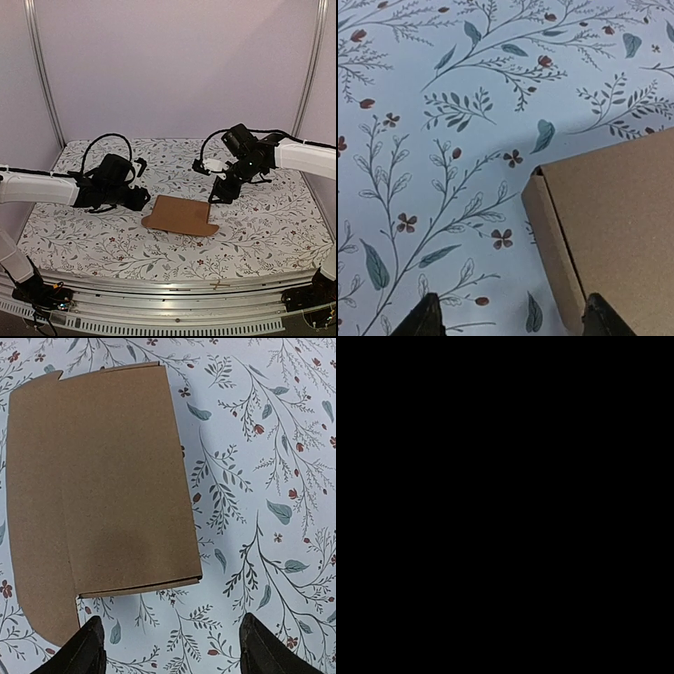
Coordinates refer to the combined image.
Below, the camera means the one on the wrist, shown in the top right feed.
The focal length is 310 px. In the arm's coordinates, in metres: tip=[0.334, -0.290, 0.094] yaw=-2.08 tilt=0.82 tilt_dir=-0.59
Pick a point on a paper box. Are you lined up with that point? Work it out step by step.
Paper box: pixel (670, 228)
Spot straight below the gripper: (499, 291)
Error right in the image ~ 0.087 m
Error up in the image ~ 0.030 m
Image right, in the arm's axes = (cos(yaw), sin(yaw)) = (cos(-2.08), sin(-2.08)) = (-0.487, -0.873)
Image up, in the arm's axes = (-sin(yaw), cos(yaw)) = (0.873, -0.487)
Move = error right * image right + error up * image up = 0.087 * (-0.487, -0.873) + 0.030 * (0.873, -0.487) = (-0.016, -0.091) m
Goal = tip + move = (0.334, -0.290) + (-0.016, -0.091) = (0.318, -0.381) m
Distance to move = sqrt((-0.016)**2 + (-0.091)**2) = 0.092 m
Lined up (within 0.02 m)? 0.092 >= 0.02, so no
